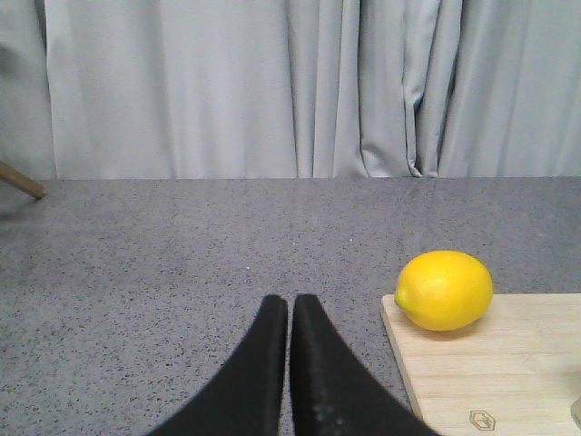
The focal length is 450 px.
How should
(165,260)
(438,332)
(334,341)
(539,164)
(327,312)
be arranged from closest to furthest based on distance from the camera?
(334,341), (438,332), (327,312), (165,260), (539,164)

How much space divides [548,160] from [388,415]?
81.4 cm

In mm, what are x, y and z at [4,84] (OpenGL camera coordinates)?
(-402, 161, -632)

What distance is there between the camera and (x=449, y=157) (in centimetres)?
72.7

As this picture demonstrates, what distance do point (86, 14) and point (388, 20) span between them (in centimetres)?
40.3

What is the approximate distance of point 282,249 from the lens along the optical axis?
537 millimetres

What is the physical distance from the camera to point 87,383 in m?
0.36

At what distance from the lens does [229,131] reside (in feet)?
2.28

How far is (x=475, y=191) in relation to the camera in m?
0.70

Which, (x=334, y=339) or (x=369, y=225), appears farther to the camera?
(x=369, y=225)

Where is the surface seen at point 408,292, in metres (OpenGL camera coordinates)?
(0.097, -0.077, -0.371)

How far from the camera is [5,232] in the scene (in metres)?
0.56

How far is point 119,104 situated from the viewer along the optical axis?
0.66m

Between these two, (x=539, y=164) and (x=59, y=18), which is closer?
(x=59, y=18)

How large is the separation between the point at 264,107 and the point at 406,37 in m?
0.22

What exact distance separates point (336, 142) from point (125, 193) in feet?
1.08

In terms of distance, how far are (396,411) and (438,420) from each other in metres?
0.29

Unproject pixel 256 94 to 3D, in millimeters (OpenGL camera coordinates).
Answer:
(-51, 156, -667)

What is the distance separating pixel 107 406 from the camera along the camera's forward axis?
1.110ft

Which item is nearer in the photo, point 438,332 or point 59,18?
point 438,332

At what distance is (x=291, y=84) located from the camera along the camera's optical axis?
26.74 inches

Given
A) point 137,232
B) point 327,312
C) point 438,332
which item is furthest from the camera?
point 137,232

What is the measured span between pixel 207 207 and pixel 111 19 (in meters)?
0.28
